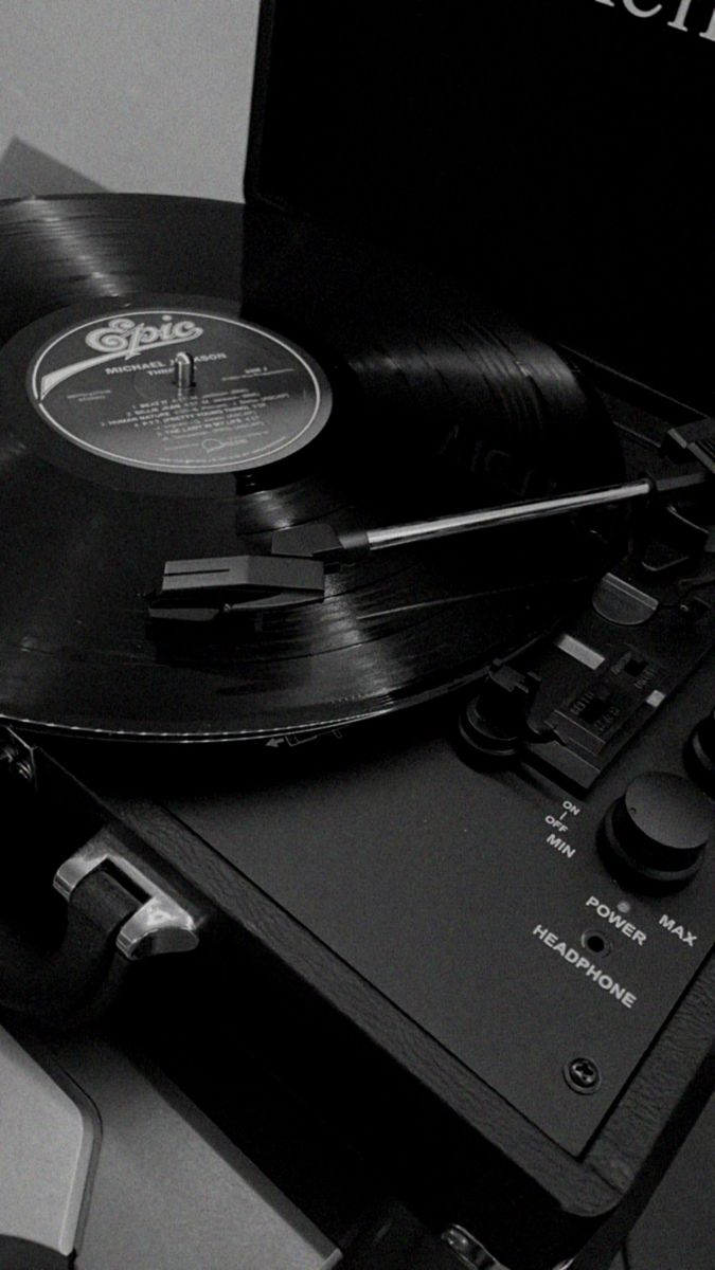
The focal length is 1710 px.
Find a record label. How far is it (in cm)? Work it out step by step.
Location: (162, 396)
Edges: (30, 376), (329, 404)
Apparent span = sqrt((329 - 30)^2 + (404 - 376)^2) = 300 px
True span: about 10.0 cm
Distance = focal length * true span / apparent span = 1710 * 10.0 / 300 = 57.0 cm
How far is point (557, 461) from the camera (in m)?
0.543
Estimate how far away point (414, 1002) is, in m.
0.422
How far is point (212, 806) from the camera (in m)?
0.451
